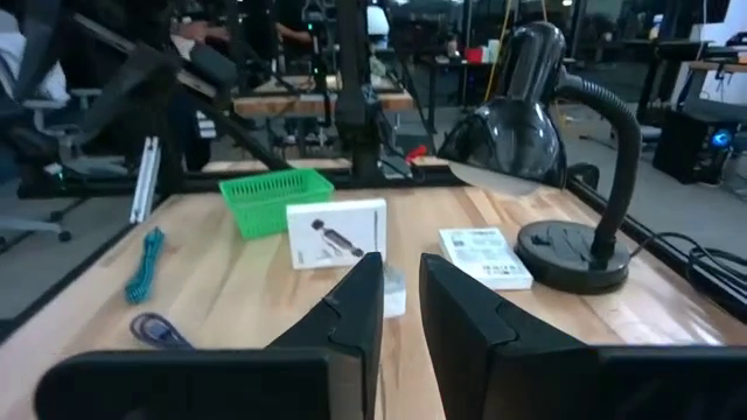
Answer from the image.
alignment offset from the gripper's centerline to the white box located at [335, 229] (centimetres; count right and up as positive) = (-5.3, -12.7)
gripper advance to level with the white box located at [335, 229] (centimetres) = 31.8
